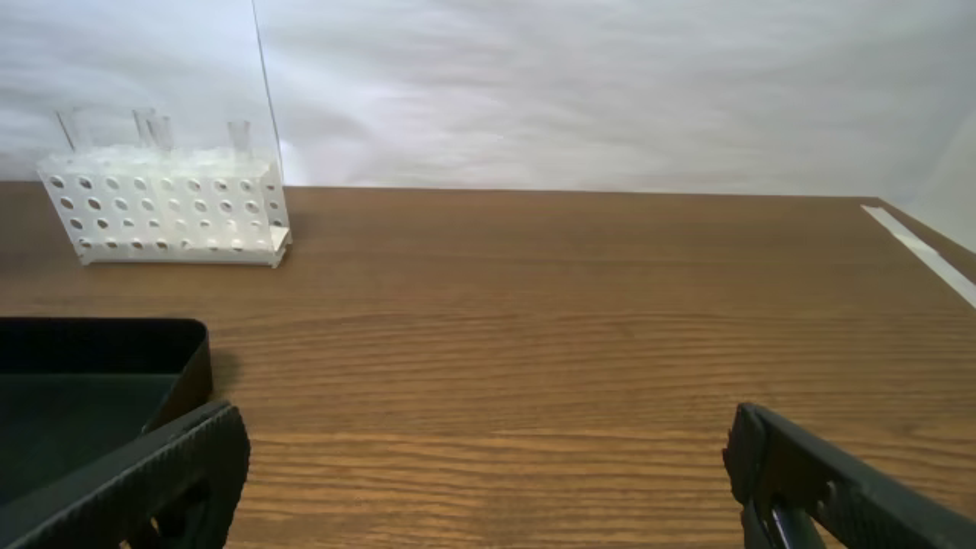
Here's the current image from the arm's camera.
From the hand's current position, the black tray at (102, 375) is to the left.
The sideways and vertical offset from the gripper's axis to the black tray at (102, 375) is 26 cm to the left and 14 cm down.
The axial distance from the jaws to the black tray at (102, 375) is 19 cm.
